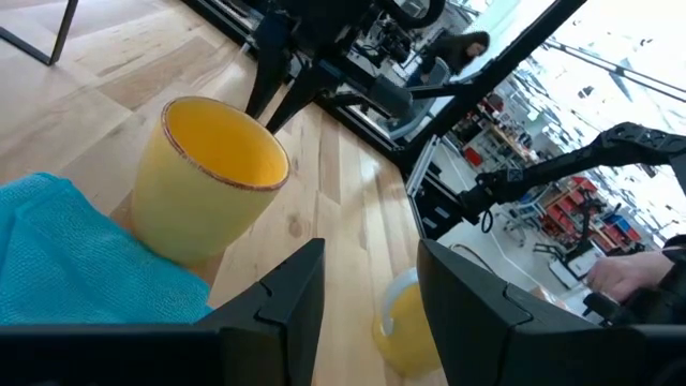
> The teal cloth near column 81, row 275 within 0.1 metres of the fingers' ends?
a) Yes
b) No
b
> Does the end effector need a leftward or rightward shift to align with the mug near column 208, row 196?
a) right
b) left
b
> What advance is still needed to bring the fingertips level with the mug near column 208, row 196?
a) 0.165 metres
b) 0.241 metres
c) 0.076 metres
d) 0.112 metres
d
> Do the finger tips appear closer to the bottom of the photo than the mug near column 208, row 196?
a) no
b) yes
b
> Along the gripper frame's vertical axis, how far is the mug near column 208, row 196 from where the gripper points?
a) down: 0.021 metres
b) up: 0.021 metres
a
